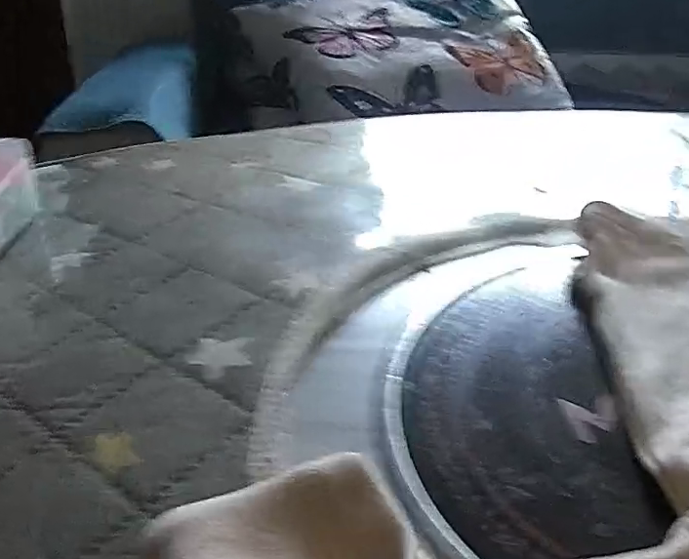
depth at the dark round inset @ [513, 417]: 9.4 in
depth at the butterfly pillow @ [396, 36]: 57.2 in
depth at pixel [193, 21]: 70.0 in
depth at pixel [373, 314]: 11.7 in
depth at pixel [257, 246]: 14.0 in
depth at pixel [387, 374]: 10.4 in
